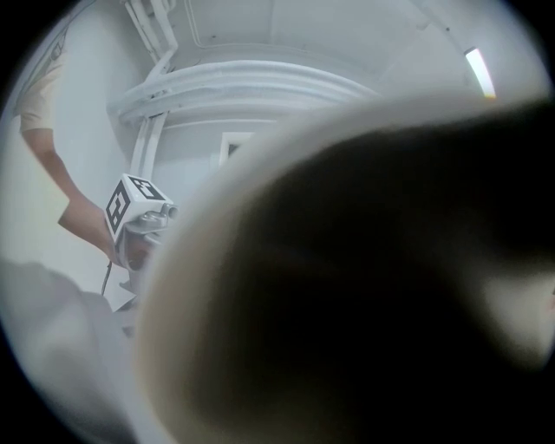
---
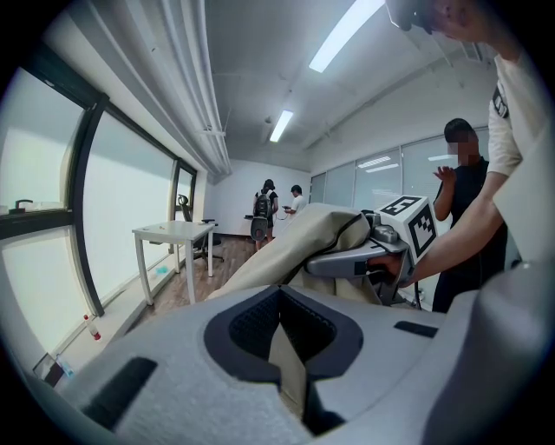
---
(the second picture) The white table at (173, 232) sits 94.0 cm from the camera.
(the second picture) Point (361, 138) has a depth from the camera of 238.5 cm.
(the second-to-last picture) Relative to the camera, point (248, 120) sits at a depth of 108.0 cm.
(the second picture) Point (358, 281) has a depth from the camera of 15.6 cm.
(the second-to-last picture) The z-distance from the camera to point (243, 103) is 98.5 cm.
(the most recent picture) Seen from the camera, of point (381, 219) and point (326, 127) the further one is point (326, 127).
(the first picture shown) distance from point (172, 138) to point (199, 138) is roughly 32.1 cm
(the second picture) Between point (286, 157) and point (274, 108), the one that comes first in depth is point (274, 108).
